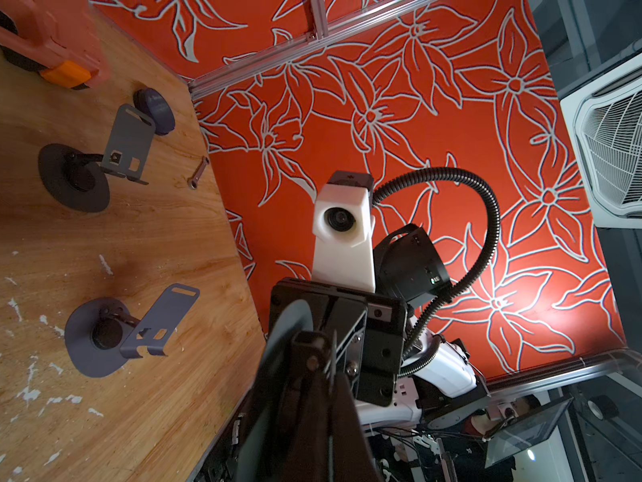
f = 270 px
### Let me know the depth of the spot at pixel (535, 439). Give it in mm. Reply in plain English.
From the lens, the spot at pixel (535, 439) is about 721 mm away.

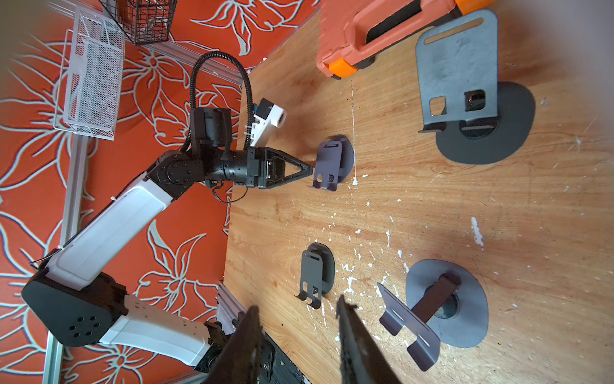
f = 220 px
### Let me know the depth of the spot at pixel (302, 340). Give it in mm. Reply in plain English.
From the lens, the spot at pixel (302, 340) is about 440 mm away.

